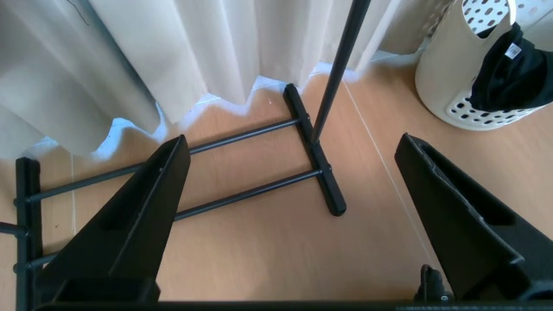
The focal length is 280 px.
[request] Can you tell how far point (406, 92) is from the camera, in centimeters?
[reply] 89.5 cm
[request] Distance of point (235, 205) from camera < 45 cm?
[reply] no
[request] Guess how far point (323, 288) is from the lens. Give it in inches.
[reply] 26.4 in
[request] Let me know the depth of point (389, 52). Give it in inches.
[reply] 35.4 in
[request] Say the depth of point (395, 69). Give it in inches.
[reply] 36.5 in
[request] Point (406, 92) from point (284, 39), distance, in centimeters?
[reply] 45.0 cm
